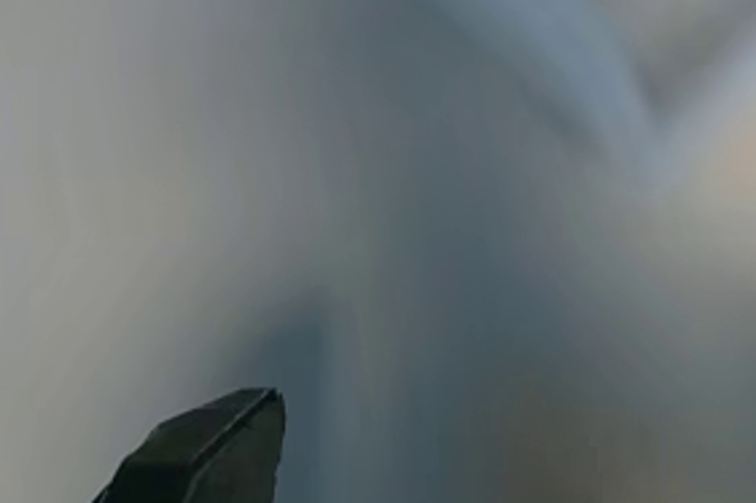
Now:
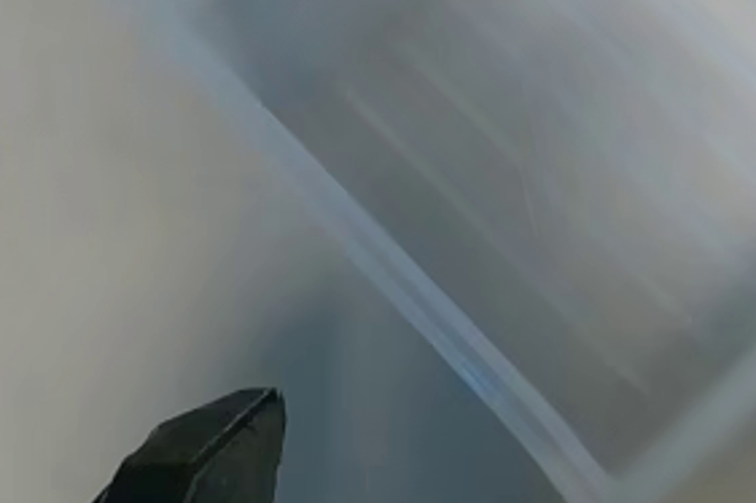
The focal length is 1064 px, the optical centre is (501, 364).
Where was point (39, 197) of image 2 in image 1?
out of view
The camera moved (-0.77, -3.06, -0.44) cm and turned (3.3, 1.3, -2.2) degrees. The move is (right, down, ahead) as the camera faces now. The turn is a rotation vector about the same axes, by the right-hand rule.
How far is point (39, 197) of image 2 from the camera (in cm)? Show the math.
In image 1: out of view, so can't triangulate
Depth: about 19.3 cm
